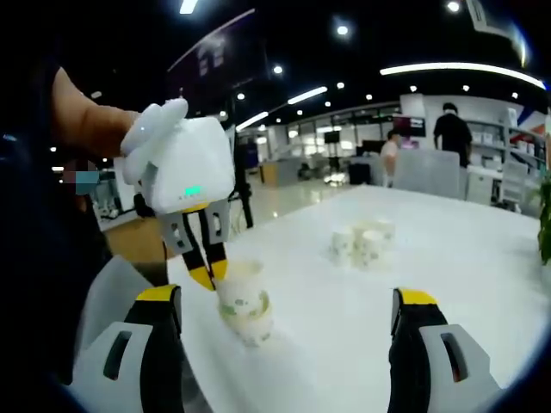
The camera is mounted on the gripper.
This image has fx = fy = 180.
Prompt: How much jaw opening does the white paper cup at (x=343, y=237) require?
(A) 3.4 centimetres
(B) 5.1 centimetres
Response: B

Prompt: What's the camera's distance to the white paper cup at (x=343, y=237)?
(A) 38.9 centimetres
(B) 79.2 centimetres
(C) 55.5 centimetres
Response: A

